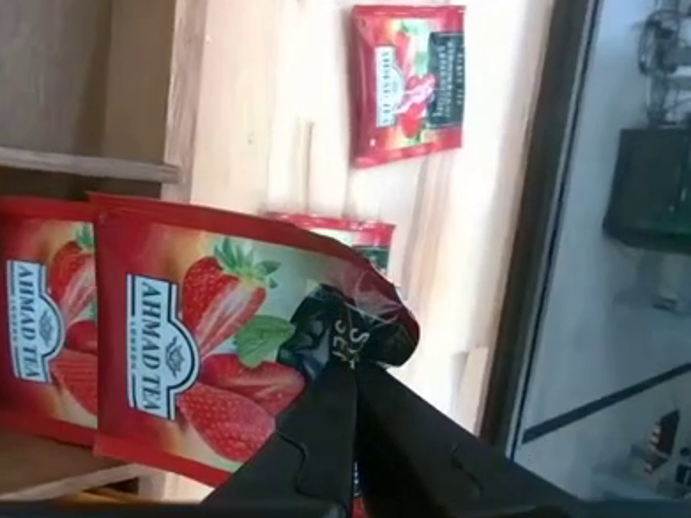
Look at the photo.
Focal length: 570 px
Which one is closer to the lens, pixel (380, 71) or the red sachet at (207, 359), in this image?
red sachet at (207, 359)

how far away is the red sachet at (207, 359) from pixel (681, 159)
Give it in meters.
2.79

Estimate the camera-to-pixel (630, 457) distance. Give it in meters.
3.44

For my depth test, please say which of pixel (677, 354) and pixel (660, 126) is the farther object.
pixel (677, 354)

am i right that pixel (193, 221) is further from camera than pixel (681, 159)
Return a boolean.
false

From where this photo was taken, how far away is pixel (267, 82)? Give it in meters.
0.21

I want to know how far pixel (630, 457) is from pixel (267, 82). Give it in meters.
3.85

